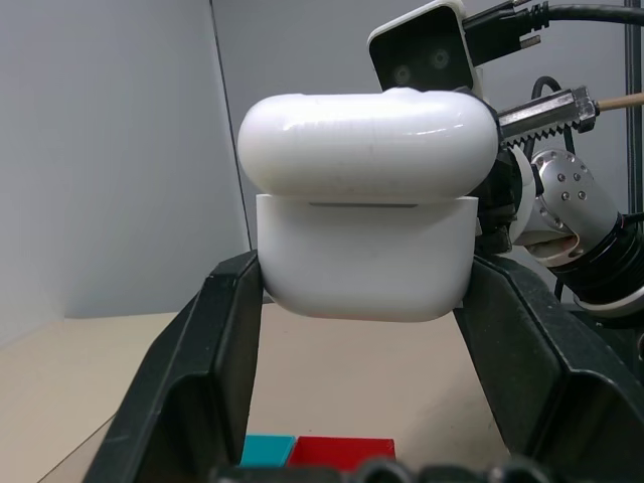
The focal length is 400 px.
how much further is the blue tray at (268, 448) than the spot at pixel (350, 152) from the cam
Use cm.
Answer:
roughly 21.8cm
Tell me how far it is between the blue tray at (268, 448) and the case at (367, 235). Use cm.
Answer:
roughly 25.9cm
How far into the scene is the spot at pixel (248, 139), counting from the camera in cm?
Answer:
roughly 7.5cm
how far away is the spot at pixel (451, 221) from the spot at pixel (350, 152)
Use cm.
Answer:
roughly 2.7cm
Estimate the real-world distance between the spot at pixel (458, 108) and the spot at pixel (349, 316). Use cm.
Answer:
roughly 5.0cm
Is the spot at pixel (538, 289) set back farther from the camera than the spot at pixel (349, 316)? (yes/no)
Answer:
no
